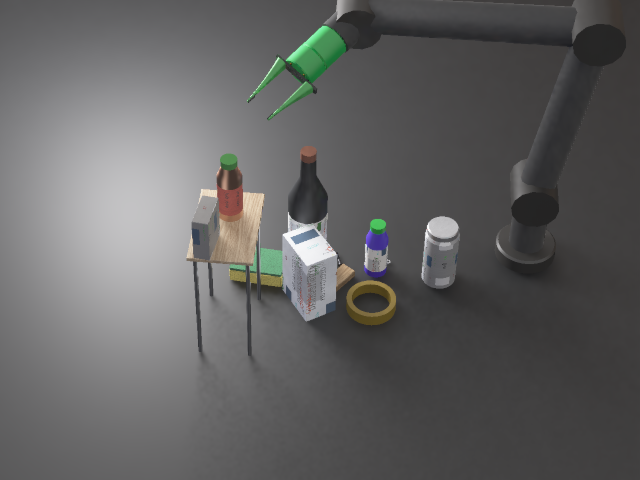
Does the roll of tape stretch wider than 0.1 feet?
yes
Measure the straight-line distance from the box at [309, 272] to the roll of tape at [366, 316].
0.5 feet
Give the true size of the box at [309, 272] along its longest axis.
0.6 feet
